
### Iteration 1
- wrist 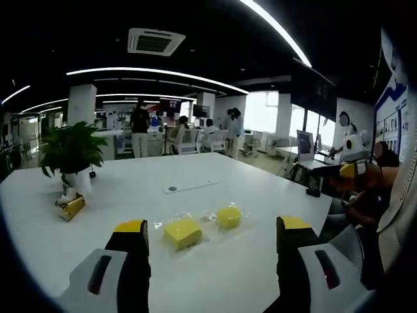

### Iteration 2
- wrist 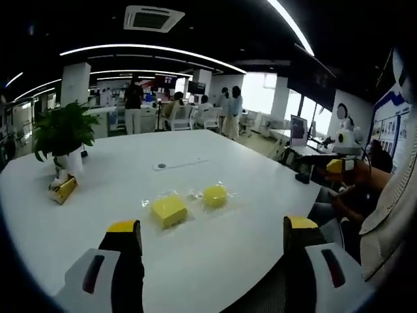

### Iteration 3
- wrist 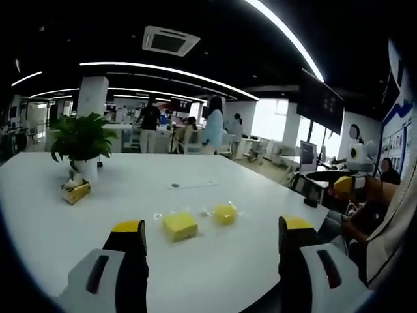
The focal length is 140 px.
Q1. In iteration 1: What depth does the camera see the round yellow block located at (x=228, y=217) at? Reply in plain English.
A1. Seen from the camera, the round yellow block located at (x=228, y=217) lies at a depth of 0.41m.

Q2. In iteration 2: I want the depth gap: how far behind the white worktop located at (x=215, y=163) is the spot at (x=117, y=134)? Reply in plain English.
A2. The difference in camera distance, the spot at (x=117, y=134) minus the white worktop located at (x=215, y=163), is 1.95m.

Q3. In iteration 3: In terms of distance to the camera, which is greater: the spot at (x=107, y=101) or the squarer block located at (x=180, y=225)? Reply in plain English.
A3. Comparing the spot at (x=107, y=101) with the squarer block located at (x=180, y=225), the object at greater depth is the spot at (x=107, y=101).

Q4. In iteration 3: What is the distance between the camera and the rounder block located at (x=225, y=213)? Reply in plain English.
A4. The rounder block located at (x=225, y=213) is at a depth of 0.45m.

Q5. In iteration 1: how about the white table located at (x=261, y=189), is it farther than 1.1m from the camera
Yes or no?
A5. No

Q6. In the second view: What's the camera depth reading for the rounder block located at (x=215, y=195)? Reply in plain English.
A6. The rounder block located at (x=215, y=195) lies at roughly 0.44m from the camera.

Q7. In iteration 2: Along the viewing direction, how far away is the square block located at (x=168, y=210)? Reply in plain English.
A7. The square block located at (x=168, y=210) sits 0.35m from the camera.

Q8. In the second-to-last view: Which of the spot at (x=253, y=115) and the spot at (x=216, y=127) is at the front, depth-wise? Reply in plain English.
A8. Between the spot at (x=253, y=115) and the spot at (x=216, y=127), the lens is nearest to the spot at (x=216, y=127).

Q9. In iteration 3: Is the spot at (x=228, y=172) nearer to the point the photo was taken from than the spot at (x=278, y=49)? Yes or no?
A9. Yes

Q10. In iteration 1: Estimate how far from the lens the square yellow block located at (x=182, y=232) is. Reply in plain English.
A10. The depth of the square yellow block located at (x=182, y=232) is 0.32m.

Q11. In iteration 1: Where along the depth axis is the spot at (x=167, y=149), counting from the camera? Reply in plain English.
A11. By my estimate, the spot at (x=167, y=149) is 3.73m from the camera.

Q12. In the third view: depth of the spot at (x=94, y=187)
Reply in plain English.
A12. Along the camera's viewing axis, the spot at (x=94, y=187) is 0.46m out.

